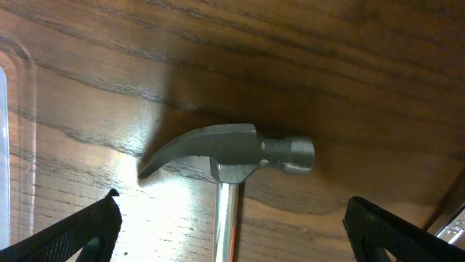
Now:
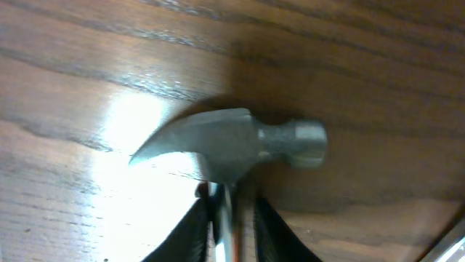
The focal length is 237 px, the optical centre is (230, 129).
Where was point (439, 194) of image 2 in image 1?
[416, 199]
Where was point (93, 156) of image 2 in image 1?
[123, 159]
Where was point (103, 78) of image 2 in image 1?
[139, 95]
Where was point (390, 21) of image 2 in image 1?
[371, 57]
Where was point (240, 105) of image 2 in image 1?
[249, 120]
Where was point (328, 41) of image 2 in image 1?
[322, 71]
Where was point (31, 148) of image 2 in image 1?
[72, 151]
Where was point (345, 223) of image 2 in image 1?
[337, 223]
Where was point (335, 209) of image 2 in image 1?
[328, 211]
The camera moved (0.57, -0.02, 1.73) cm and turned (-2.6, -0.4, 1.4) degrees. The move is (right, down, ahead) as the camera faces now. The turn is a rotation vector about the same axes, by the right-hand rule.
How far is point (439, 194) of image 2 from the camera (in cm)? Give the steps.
Match in image 1: (416, 199)
Lens distortion: small
Without the rotation = (416, 199) rotated by (2.6, 0.4, -1.4) degrees = (418, 183)
Disparity in x = 418 - 439 = -21 px
Pixels from centre = 418 - 230 = 188 px
Depth = (focal length * move right - pixels from centre * move ahead) / disparity = (237 * 0.57 - 188 * 1.73) / (-21) = (135.09 - 325.24) / (-21) = -190.15 / (-21) = 9.1 cm
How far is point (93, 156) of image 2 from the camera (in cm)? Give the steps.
Match in image 1: (123, 159)
Lens distortion: small
Without the rotation = (123, 159) rotated by (2.6, 0.4, -1.4) degrees = (126, 151)
Disparity in x = 126 - 93 = 33 px
Pixels from centre = 126 - 230 = -104 px
Depth = (focal length * move right - pixels from centre * move ahead) / disparity = (237 * 0.57 - (-104) * 1.73) / 33 = (135.09 - (-179.92)) / 33 = 315.01 / 33 = 9.5 cm
